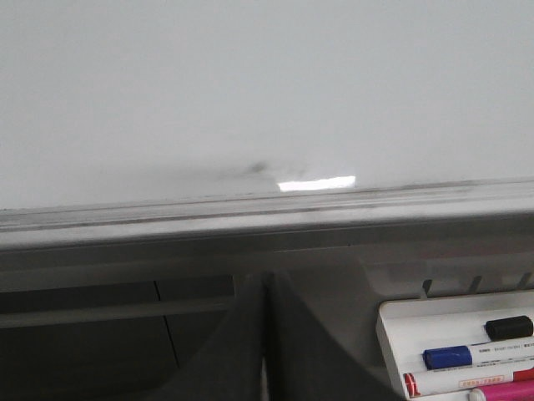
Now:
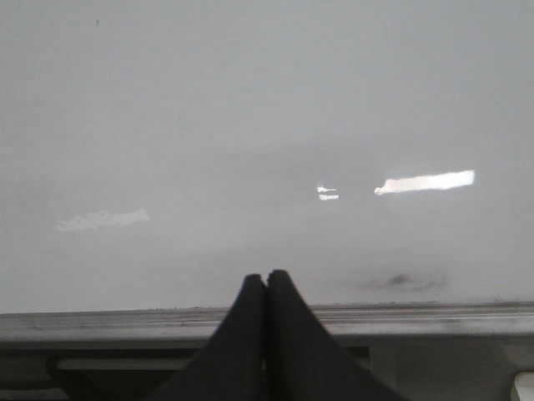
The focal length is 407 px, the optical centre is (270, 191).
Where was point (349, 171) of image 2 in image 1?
[205, 41]
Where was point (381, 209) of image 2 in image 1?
[241, 87]
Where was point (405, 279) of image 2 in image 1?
[263, 167]
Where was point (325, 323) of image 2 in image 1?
[173, 219]
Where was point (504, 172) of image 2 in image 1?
[365, 52]
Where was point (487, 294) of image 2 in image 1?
[347, 181]
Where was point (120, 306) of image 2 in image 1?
out of view
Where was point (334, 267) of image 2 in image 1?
[185, 154]
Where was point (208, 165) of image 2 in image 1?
[27, 23]
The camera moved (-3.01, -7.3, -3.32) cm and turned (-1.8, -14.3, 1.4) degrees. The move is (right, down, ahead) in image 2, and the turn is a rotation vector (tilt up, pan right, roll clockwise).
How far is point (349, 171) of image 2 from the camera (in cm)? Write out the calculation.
In image 1: (205, 41)
Lens distortion: small
With the camera's turn undone = (205, 41) rotated by (1.8, 14.3, -1.4) degrees = (303, 28)
Shift in y = 28 - 171 = -143 px
Pixels from centre = 28 - 191 = -163 px
Depth = (focal length · move down - pixels from centre · move ahead) / shift = (407 · (-7.3) - (-163) · (-3.32)) / (-143) = (-2971.1 - 541.16) / (-143) = -3512.26 / (-143) = 24.6 cm
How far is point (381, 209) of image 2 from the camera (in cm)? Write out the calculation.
In image 1: (241, 87)
Lens distortion: small
With the camera's turn undone = (241, 87) rotated by (1.8, 14.3, -1.4) degrees = (341, 71)
Shift in y = 71 - 209 = -138 px
Pixels from centre = 71 - 191 = -120 px
Depth = (focal length · move down - pixels from centre · move ahead) / shift = (407 · (-7.3) - (-120) · (-3.32)) / (-138) = (-2971.1 - 398.4) / (-138) = -3369.5 / (-138) = 24.4 cm
